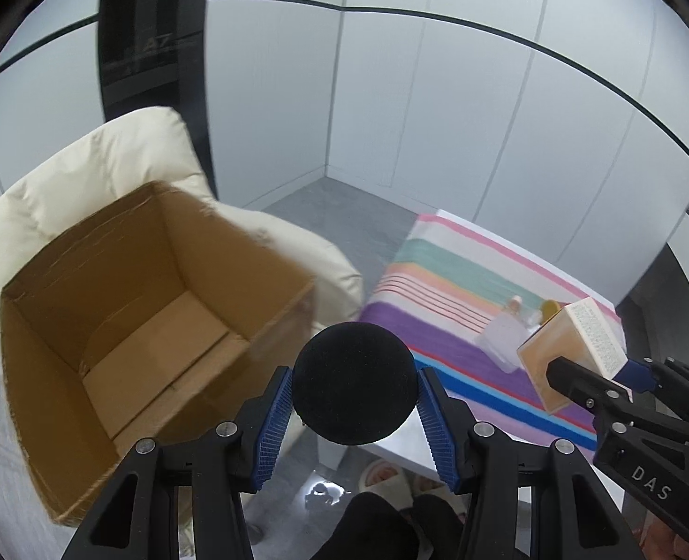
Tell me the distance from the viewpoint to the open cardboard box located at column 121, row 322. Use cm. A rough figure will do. 36
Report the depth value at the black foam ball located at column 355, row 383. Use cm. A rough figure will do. 11
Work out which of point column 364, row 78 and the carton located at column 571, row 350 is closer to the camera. carton located at column 571, row 350
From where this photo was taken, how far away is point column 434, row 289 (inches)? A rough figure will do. 18
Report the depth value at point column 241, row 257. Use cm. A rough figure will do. 27
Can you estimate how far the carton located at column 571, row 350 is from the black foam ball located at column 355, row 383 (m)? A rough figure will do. 0.12
